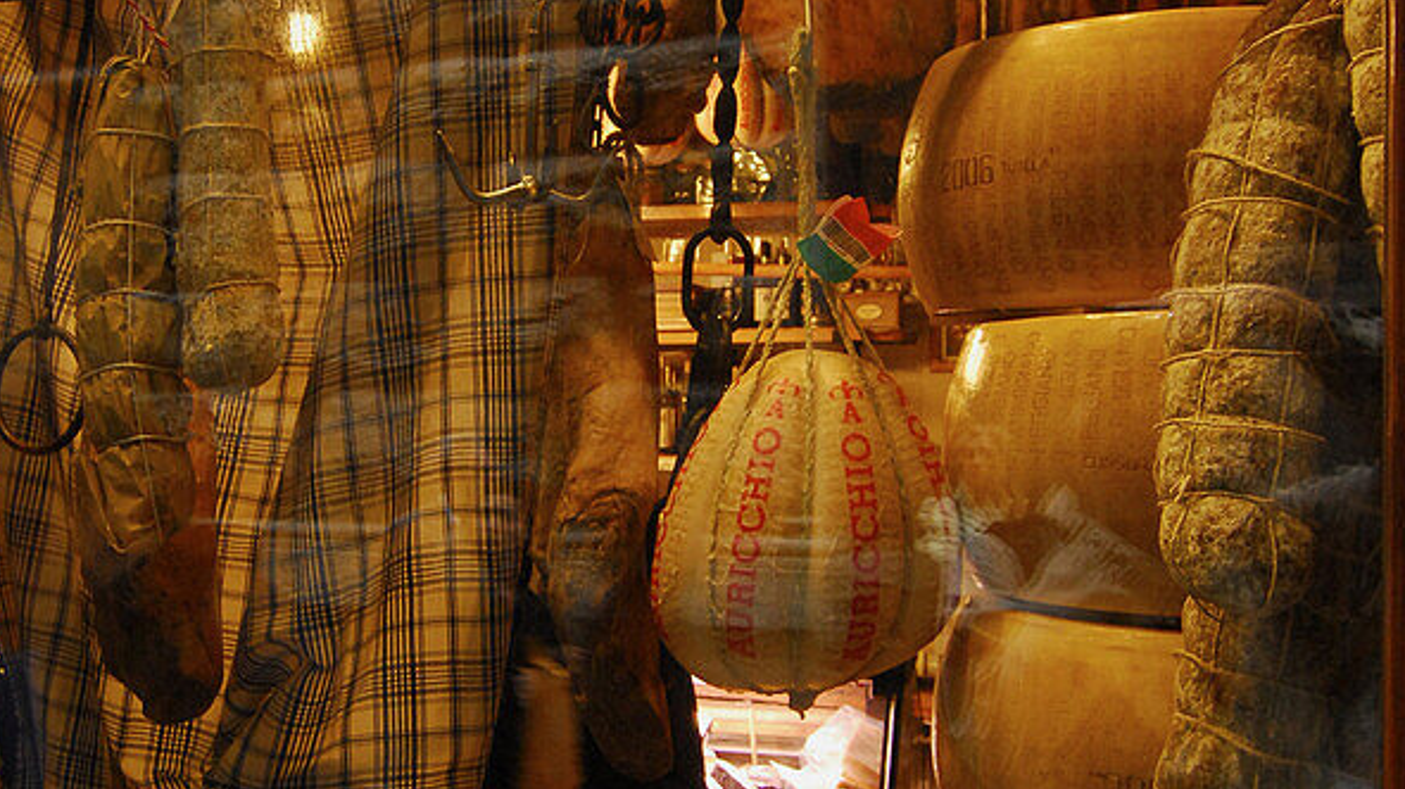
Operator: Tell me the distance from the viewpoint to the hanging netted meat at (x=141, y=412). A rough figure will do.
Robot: It's roughly 143 cm from the lens.
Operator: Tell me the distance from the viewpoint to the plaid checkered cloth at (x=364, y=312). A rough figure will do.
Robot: It's roughly 168 cm from the lens.
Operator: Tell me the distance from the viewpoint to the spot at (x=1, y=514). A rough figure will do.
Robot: It's roughly 178 cm from the lens.
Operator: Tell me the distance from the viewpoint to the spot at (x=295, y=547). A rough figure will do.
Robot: It's roughly 161 cm from the lens.
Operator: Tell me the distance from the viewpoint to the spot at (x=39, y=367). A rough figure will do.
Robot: It's roughly 177 cm from the lens.
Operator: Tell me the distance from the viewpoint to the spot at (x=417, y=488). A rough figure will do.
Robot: It's roughly 160 cm from the lens.
